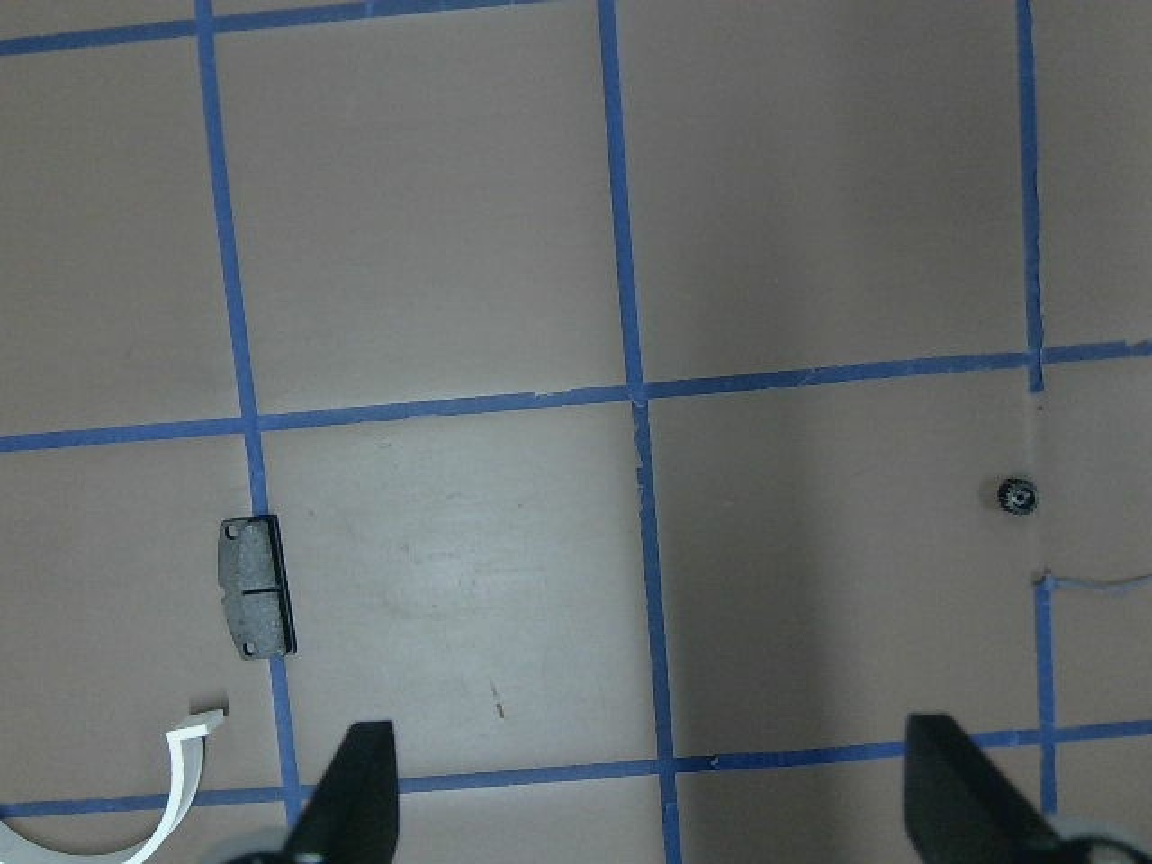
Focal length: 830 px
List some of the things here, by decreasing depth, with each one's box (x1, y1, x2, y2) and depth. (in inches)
- white curved plastic strip: [0, 711, 223, 864]; 20.1 in
- small black round knob: [997, 477, 1039, 515]; 20.0 in

